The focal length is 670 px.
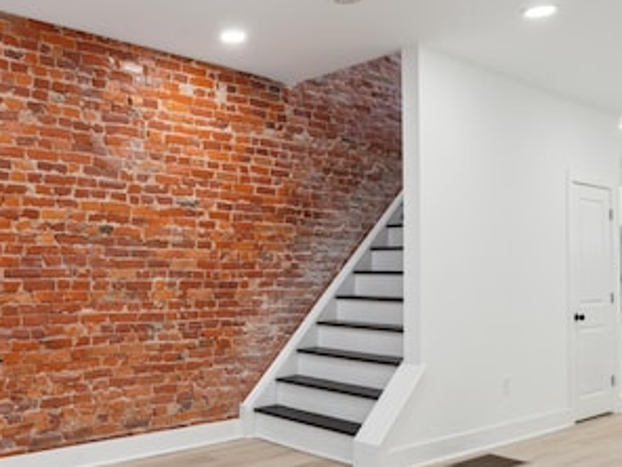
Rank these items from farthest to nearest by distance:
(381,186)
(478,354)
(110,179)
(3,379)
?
(381,186)
(478,354)
(110,179)
(3,379)

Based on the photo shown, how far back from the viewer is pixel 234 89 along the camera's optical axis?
4.99 m

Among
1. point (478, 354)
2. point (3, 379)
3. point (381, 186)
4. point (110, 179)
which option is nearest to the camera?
point (3, 379)

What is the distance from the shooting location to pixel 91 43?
412 cm

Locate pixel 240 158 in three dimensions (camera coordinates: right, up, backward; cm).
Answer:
(-54, 55, -501)

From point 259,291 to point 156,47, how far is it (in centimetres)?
193

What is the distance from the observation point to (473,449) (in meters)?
4.84

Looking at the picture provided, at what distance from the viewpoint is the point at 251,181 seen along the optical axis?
16.7 ft

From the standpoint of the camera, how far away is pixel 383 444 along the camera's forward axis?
13.6 feet

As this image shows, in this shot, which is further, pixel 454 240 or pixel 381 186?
pixel 381 186

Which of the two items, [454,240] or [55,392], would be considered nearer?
[55,392]

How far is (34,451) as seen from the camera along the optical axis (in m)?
3.67

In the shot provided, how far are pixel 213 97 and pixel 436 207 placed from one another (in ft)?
5.60

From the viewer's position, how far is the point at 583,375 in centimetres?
605

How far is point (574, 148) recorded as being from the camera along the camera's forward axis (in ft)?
20.2

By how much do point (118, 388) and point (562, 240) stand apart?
3.75 meters

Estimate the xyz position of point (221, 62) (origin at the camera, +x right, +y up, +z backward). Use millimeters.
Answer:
(-652, 1214, -4829)

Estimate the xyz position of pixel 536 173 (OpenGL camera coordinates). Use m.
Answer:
(1.68, 0.45, -5.68)

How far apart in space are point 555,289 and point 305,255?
1.98 m

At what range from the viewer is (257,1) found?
3792mm

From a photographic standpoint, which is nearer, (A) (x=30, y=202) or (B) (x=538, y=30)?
(A) (x=30, y=202)

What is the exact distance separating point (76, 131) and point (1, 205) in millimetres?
693

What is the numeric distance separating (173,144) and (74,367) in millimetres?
1645
